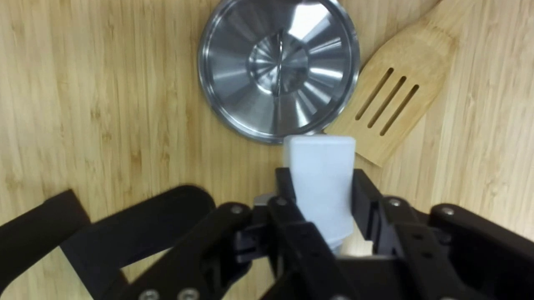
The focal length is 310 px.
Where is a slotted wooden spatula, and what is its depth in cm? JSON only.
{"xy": [405, 89], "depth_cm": 23.3}
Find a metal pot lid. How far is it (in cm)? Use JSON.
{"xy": [278, 69], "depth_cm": 23.4}
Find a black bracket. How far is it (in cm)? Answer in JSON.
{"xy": [143, 220], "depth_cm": 26.6}
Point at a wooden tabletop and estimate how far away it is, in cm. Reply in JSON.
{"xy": [124, 108], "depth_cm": 24.9}
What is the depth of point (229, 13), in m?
0.227
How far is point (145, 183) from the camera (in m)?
0.262
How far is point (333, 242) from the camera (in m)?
0.160
